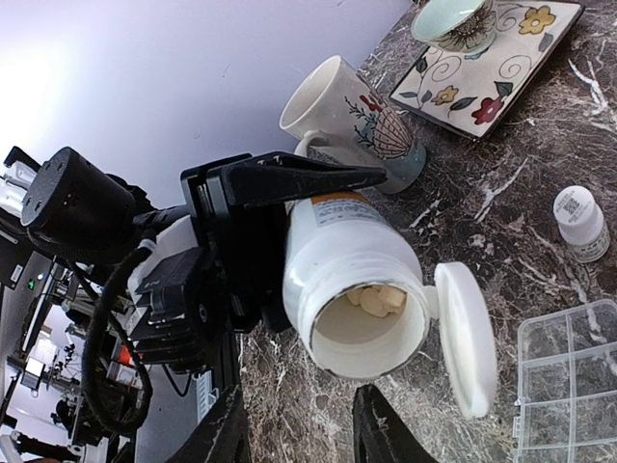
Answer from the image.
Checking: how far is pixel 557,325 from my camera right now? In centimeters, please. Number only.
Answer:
15.4
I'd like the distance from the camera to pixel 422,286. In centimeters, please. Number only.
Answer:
8.9
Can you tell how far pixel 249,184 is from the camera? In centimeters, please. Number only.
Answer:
15.8
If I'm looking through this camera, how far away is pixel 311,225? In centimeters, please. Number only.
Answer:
12.1
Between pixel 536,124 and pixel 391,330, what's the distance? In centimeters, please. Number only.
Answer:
25.1
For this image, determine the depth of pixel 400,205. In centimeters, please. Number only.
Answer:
33.2
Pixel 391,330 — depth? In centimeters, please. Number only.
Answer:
9.5
